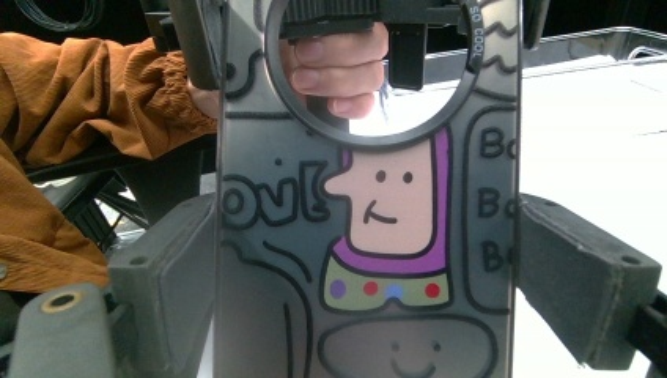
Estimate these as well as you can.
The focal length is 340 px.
Q1. Looking at this photo, what's the depth of the spot at column 524, row 172, in metres? Number only.
A1. 0.29

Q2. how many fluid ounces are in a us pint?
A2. there are 16 us fluid ounces in a us pint.

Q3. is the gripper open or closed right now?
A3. it's partly open, with its jaws on either side of a flat see-through case.

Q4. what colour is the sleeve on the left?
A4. orange-brown

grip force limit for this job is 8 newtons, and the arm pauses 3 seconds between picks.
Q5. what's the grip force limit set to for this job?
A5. the grip force limit is 8 newtons.

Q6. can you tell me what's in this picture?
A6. a see-through grey phone case with a cartoon face in a purple hood sits between two grey gripper jaws, with someone's fingers visible through the round opening and a sleeved arm on the left.

